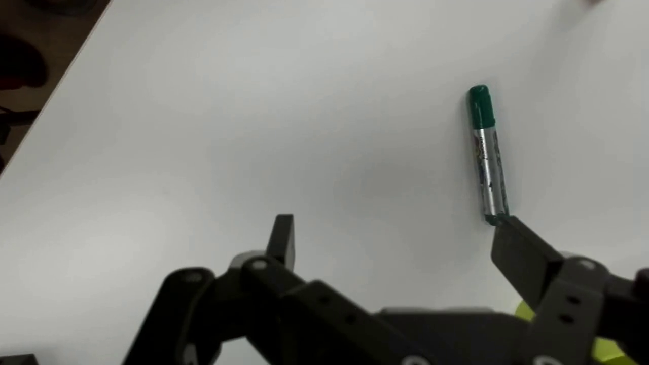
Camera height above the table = 0.327m.
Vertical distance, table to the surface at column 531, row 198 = 0.000m.
